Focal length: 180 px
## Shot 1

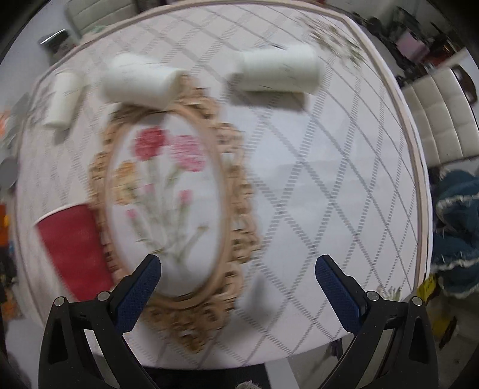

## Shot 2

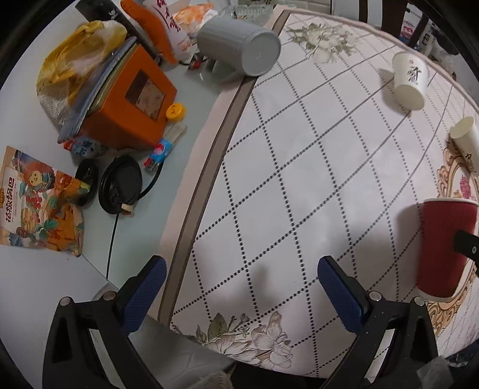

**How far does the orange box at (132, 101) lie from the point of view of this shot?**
17.1cm

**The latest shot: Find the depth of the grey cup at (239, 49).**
16.7cm

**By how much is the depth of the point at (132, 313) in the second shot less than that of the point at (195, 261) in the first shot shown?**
13.3cm

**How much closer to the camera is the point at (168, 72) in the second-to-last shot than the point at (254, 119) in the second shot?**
6.8cm

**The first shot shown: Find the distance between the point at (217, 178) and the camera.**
20.0cm

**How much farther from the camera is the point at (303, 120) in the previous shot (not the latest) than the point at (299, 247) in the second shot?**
2.8cm

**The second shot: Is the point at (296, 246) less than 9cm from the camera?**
no

